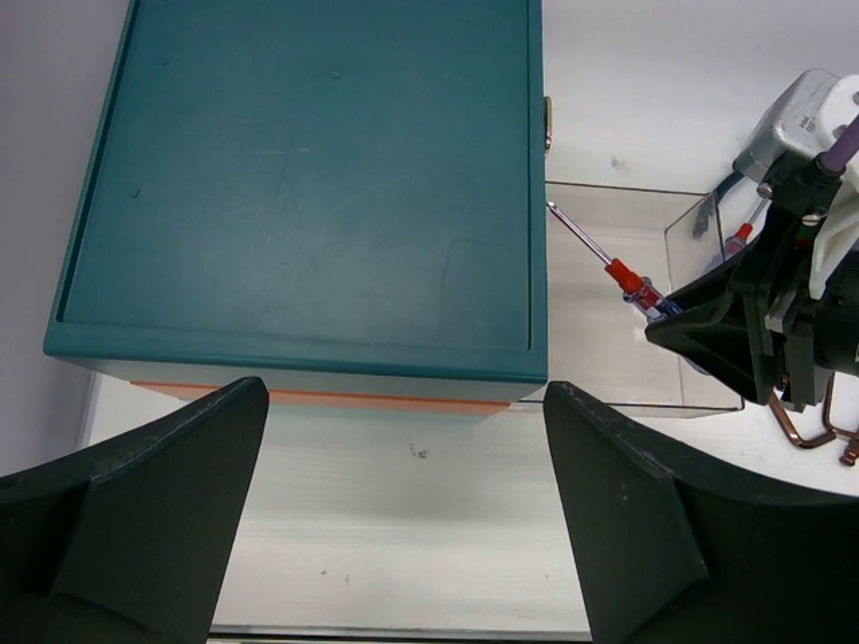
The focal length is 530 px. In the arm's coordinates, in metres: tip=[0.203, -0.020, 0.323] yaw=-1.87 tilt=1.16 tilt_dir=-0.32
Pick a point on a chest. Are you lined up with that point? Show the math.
Chest: at (310, 175)
Going straight down, the gripper lands at: (396, 452)
Gap right in the picture ≈ -0.046 m
Gap up in the picture ≈ 0.119 m
Picture right, in the arm's axes = (cos(yaw), sin(yaw)) = (cos(-1.87), sin(-1.87)) = (-0.295, -0.956)
Picture up, in the arm's axes = (-sin(yaw), cos(yaw)) = (0.956, -0.295)
Move = gap right * picture right + gap up * picture up = -0.046 * (-0.295, -0.956) + 0.119 * (0.956, -0.295) = (0.127, 0.009) m
Target = tip + move = (0.203, -0.020) + (0.127, 0.009) = (0.330, -0.011) m
Distance to move = sqrt(0.127^2 + 0.009^2) = 0.127 m
Lined up (within 0.02 m)? 0.127 >= 0.02, so no
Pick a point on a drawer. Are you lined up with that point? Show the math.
Drawer: at (604, 348)
Going straight down, the gripper lands at: (396, 452)
Gap right in the picture ≈ 0.189 m
Gap up in the picture ≈ 0.095 m
Picture right, in the arm's axes = (cos(yaw), sin(yaw)) = (cos(-1.87), sin(-1.87)) = (-0.295, -0.956)
Picture up, in the arm's axes = (-sin(yaw), cos(yaw)) = (0.956, -0.295)
Move = gap right * picture right + gap up * picture up = 0.189 * (-0.295, -0.956) + 0.095 * (0.956, -0.295) = (0.035, -0.209) m
Target = tip + move = (0.203, -0.020) + (0.035, -0.209) = (0.238, -0.229) m
Distance to move = sqrt(0.035^2 + (-0.209)^2) = 0.212 m
Lined up (within 0.02 m)? 0.212 >= 0.02, so no
